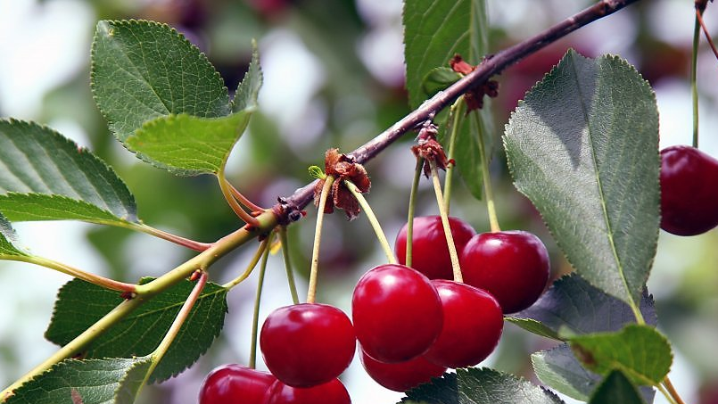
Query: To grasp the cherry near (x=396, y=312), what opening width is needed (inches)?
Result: 0.8 inches.
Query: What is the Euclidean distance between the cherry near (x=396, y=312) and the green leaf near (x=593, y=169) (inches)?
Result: 2.1 inches.
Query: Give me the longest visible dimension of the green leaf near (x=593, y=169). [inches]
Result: 2.2 inches.
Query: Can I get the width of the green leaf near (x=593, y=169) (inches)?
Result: 1.2 inches.
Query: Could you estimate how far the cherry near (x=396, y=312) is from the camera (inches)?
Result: 11.7 inches.
